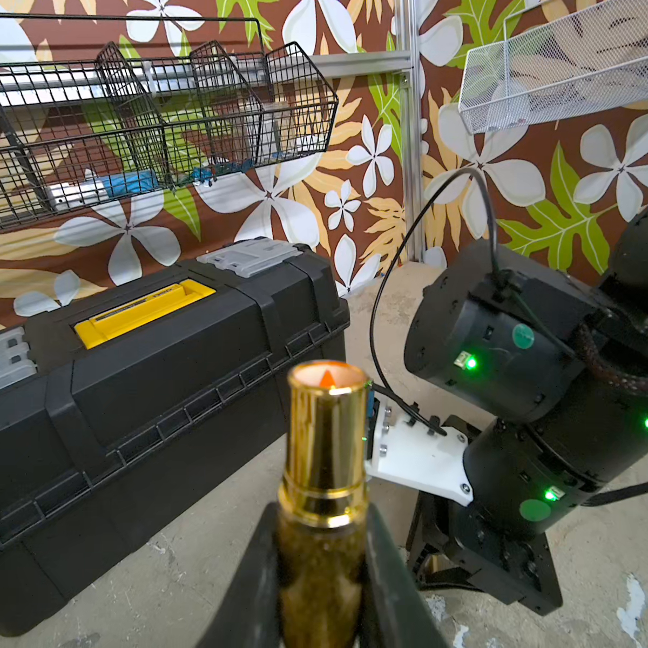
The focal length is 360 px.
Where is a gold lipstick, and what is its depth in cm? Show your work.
Pixel: (322, 493)
Edge pixels: (279, 503), (368, 505)
Span in the image = √((368 - 279)² + (505 - 503)²) = 89 px
Real span ≈ 1.8 cm
Depth = focal length × real span / span in the image = 360 × 1.8 / 89 = 7.3 cm
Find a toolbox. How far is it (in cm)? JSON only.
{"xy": [52, 437], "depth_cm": 26.6}
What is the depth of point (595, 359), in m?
0.149
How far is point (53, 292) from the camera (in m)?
0.461
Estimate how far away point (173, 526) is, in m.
0.357
